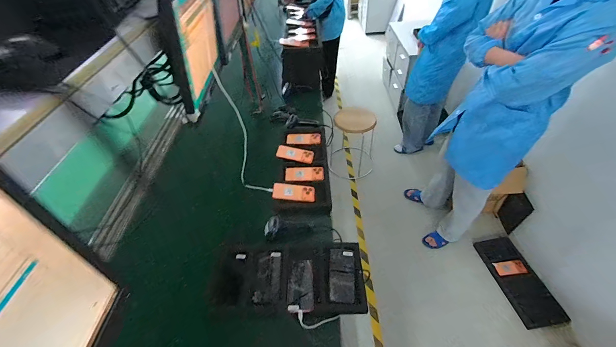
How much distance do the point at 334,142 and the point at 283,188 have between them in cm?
141.4

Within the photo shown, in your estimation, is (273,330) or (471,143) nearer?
(273,330)

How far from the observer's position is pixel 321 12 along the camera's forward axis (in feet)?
7.428

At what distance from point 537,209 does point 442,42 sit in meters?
1.133

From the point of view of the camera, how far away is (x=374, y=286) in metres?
1.511

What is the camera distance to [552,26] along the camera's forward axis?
0.834 metres

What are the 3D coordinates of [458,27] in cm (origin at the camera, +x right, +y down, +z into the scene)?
(91.9, -89.2, 165.9)

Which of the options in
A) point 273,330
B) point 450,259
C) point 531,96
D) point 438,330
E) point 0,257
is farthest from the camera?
point 450,259

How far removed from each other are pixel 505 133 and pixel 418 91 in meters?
1.008

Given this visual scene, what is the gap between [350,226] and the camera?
5.956 feet

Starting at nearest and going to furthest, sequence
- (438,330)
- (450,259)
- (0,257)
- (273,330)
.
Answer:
1. (0,257)
2. (273,330)
3. (438,330)
4. (450,259)

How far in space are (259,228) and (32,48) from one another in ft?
2.445

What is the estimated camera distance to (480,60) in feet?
3.531

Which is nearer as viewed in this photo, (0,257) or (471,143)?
(0,257)

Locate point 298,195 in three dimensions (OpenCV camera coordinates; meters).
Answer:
(-0.039, 0.088, 1.078)

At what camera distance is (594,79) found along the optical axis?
1335mm

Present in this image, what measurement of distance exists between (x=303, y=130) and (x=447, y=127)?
70.2cm

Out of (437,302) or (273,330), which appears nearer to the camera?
(273,330)

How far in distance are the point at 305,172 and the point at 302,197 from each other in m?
0.146

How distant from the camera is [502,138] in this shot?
3.593 feet

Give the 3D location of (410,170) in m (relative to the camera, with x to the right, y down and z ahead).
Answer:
(0.829, -0.021, 2.179)

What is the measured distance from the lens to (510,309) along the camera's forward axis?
130.2 cm

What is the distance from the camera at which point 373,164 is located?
7.176 feet
